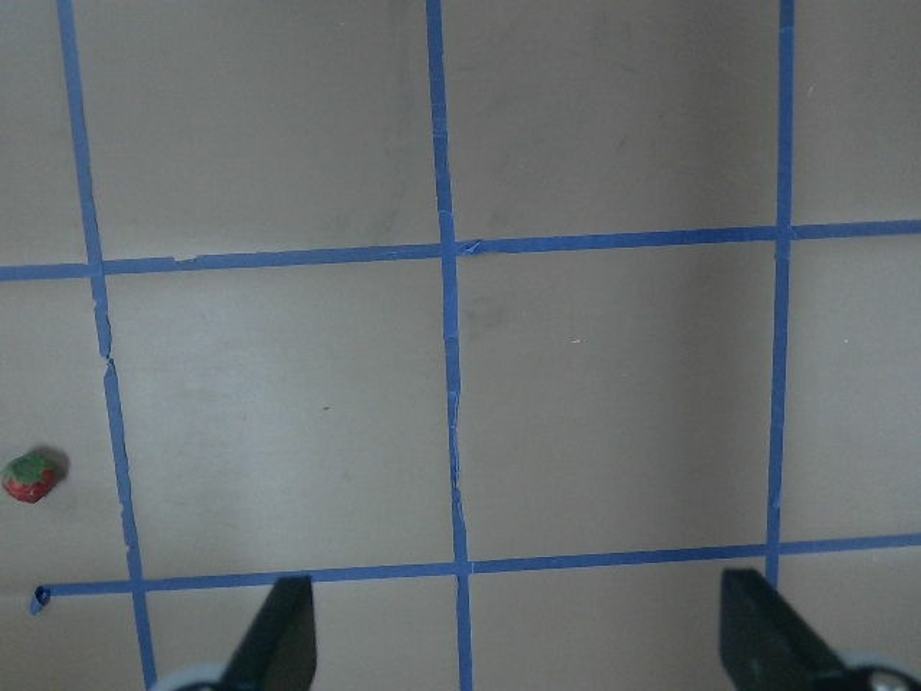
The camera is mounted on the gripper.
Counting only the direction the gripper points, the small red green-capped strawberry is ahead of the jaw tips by 298 mm.
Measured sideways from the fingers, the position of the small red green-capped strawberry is 318 mm to the left.
